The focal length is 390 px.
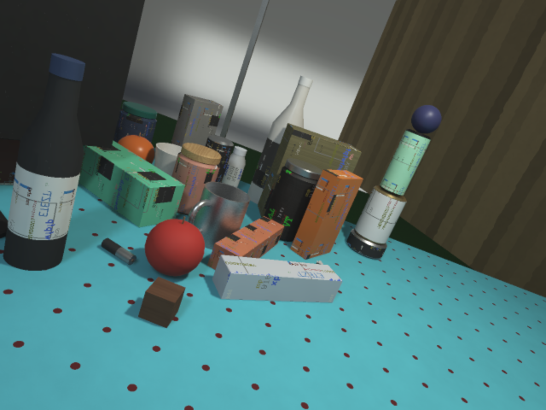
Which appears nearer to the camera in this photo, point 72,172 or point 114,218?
point 72,172

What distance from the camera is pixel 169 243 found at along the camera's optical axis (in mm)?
480

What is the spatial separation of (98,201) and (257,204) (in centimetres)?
36.4

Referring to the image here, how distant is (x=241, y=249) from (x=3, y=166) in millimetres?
369

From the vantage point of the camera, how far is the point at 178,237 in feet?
1.591

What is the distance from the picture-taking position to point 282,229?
72.1 centimetres

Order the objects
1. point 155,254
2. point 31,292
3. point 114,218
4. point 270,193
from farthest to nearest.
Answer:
point 270,193, point 114,218, point 155,254, point 31,292

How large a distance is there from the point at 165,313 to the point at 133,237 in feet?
0.636

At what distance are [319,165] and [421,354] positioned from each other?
41.0 cm

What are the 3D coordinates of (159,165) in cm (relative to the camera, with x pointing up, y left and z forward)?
(7.9, 22.6, 77.4)

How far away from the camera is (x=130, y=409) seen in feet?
1.052

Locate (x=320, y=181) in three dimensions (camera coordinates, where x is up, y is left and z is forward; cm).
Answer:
(4.2, -8.4, 68.8)

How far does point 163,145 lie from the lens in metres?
0.814

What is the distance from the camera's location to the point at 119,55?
1.785 ft

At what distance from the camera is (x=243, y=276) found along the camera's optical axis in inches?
19.93

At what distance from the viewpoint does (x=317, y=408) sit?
39.3 cm

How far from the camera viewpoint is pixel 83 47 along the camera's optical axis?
0.504m

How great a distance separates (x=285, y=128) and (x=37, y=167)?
54.6 centimetres

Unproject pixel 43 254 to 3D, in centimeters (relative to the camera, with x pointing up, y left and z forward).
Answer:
(-5.5, 25.5, 43.0)

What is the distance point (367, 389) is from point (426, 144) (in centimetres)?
51.0

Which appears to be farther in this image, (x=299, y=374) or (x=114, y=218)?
(x=114, y=218)

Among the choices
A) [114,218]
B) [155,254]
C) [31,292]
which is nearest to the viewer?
[31,292]

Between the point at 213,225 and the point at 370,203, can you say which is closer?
the point at 213,225
